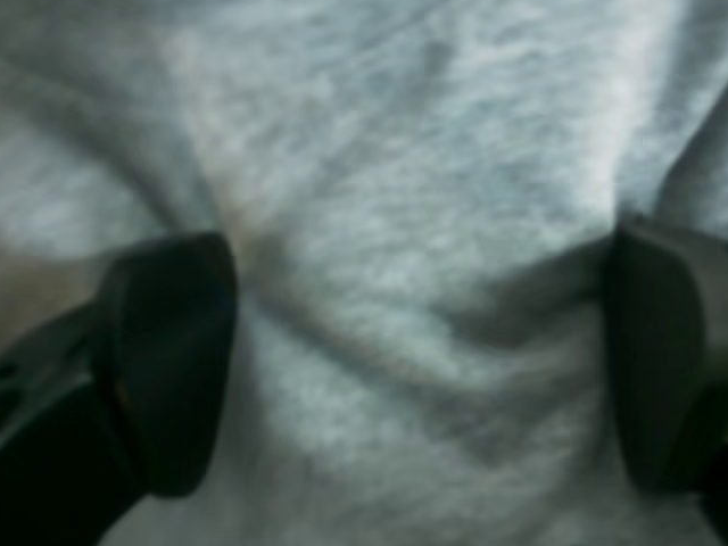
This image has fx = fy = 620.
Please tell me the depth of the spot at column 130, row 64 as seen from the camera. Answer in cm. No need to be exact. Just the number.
11

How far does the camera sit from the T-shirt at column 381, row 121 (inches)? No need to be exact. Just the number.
4

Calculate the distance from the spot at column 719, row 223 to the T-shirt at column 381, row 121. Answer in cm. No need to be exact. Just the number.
6

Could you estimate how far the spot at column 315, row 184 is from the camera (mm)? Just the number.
104

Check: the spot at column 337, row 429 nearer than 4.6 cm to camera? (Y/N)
N

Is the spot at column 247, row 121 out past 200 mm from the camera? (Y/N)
N

